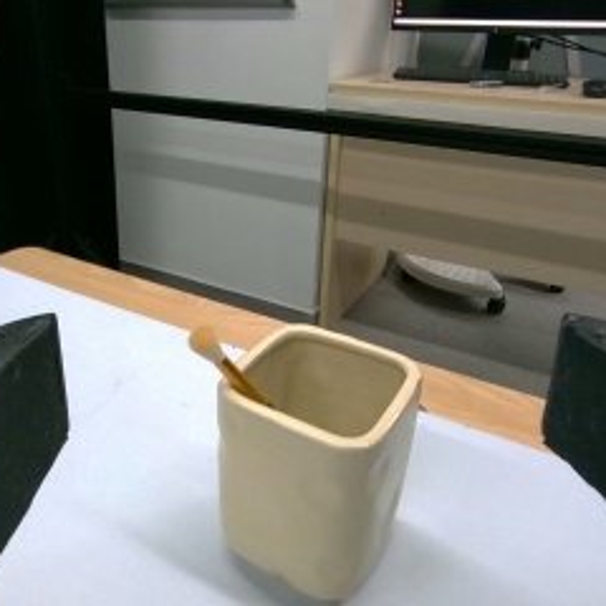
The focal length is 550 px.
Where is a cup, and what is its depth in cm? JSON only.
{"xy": [314, 450], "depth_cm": 22.5}
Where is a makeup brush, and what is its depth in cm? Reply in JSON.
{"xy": [203, 337], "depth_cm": 23.4}
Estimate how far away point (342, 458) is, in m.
0.221
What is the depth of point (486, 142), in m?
0.990
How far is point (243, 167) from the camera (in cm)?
163.3
